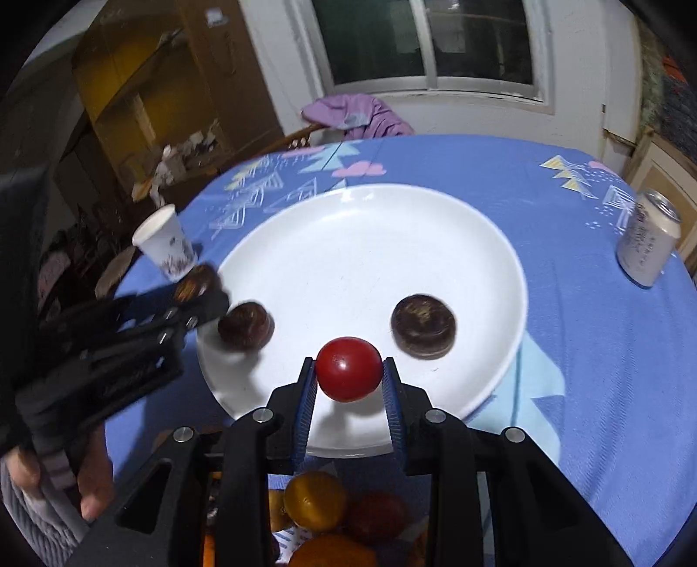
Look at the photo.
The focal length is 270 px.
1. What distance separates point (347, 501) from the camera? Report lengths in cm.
about 10.9cm
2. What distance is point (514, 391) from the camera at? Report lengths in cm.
about 14.5cm
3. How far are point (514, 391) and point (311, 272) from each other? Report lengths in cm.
about 19.5cm
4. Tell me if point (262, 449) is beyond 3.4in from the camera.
nope
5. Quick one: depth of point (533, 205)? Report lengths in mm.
about 257mm
